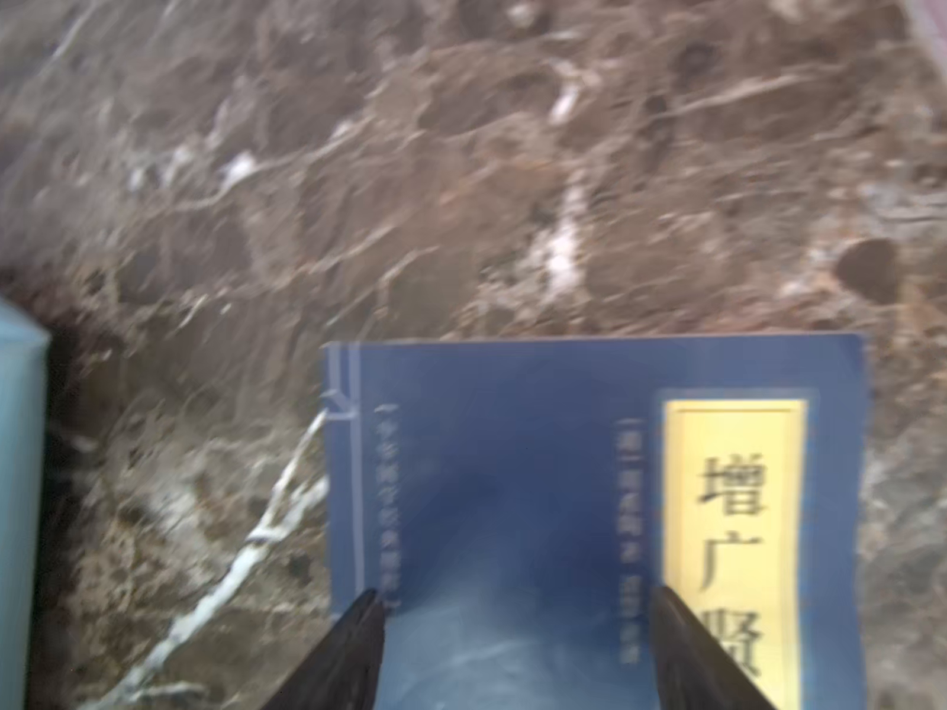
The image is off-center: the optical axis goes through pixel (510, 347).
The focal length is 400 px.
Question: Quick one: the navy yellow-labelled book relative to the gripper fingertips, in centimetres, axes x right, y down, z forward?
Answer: 1.0, -2.2, 0.5

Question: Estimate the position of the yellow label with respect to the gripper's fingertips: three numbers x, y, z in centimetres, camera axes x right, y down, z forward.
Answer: 5.5, -3.1, 0.2

